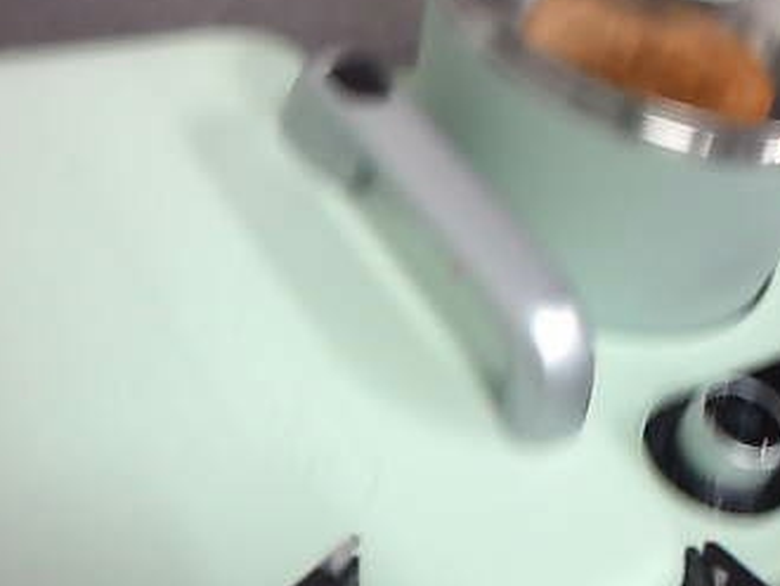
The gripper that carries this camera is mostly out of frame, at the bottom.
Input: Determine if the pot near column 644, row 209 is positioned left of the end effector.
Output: No
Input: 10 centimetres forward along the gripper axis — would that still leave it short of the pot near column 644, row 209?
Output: Yes
